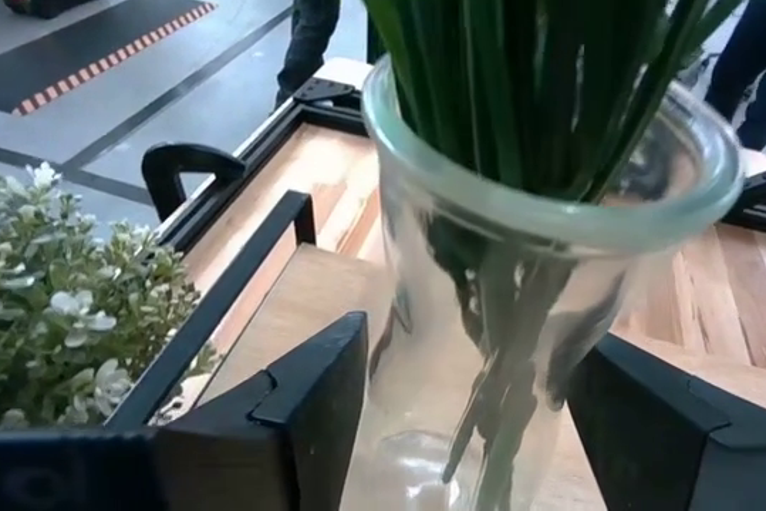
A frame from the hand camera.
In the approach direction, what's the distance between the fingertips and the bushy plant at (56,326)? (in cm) 3.5 cm
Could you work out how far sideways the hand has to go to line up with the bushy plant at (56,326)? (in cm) left by 13.2 cm
